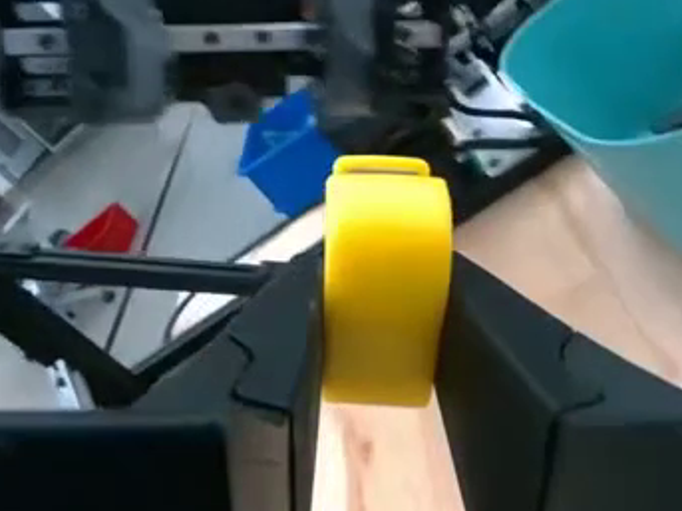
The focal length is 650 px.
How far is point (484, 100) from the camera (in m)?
0.564
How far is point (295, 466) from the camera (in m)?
0.064
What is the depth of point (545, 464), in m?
0.061
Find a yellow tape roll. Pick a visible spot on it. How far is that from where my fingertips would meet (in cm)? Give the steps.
Where the fingertips would meet: pixel (372, 278), depth ≈ 10.9 cm
Yellow tape roll: pixel (388, 203), depth ≈ 9.2 cm
Forward = object depth - fingertip depth = 9.2 - 10.9 = -1.7 cm
Right of the fingertips ≈ 0.1 cm
Down from the fingertips ≈ -1.4 cm
Straight-line distance = √(forward² + right² + down²) = √((-1.7)² + 0.1² + (-1.4)²) = 2.2 cm
